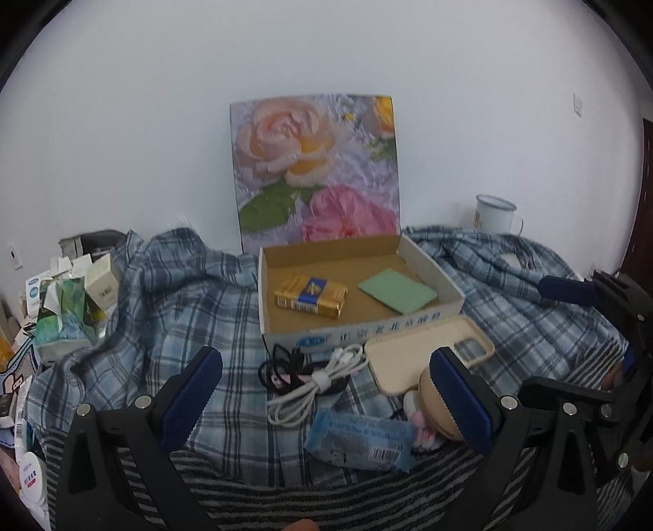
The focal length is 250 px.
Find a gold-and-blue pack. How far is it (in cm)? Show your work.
Pixel: (300, 292)
Opposite edges: (277, 288), (344, 301)
Span in pixels = sqrt((344 - 277)^2 + (301 - 288)^2) = 68 px
Real span: about 8.6 cm
Distance = focal length * real span / span in pixels = 250 * 8.6 / 68 = 31.6 cm
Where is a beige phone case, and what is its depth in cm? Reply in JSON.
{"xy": [398, 356], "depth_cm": 24.8}
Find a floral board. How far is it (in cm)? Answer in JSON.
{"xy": [316, 174], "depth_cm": 40.6}
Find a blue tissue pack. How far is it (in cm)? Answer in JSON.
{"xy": [341, 439], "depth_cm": 15.6}
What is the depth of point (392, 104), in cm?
40.1
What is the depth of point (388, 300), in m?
0.318
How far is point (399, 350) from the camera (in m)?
0.255
